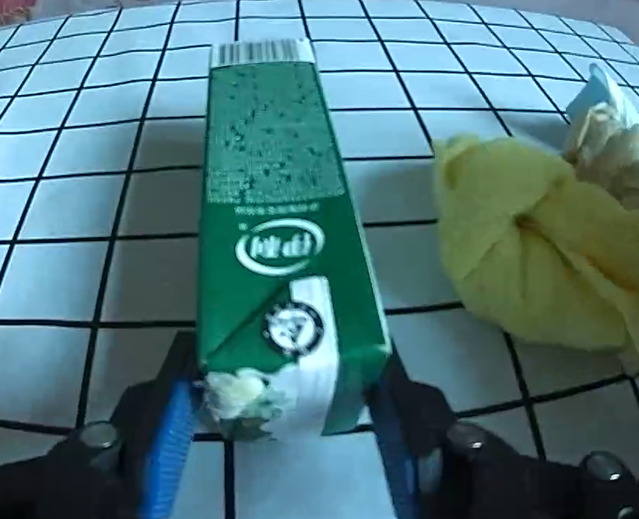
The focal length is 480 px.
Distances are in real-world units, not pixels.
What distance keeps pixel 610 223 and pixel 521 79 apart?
16.8 cm

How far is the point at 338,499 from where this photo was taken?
0.116 m

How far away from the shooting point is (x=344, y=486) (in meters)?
0.118

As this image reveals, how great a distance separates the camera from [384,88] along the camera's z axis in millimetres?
239

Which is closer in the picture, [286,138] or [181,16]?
[286,138]

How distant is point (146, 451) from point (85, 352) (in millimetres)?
78

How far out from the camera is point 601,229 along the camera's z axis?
12.4cm

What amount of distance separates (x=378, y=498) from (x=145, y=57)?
25.9cm

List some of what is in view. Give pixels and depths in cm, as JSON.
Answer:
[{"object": "milk carton", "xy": [277, 233], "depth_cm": 10.5}]

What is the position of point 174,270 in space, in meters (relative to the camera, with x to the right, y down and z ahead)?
(-0.050, 0.004, 0.161)

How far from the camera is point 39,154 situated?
0.197 meters

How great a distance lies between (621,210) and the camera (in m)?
0.126

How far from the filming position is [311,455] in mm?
124

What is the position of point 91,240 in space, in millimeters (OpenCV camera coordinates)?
(-87, -6, 167)

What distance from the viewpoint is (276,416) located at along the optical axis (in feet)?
0.319

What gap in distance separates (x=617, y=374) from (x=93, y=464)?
158 millimetres

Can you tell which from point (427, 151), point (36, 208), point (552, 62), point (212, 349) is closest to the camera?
point (212, 349)

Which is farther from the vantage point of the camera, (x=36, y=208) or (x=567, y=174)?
(x=36, y=208)
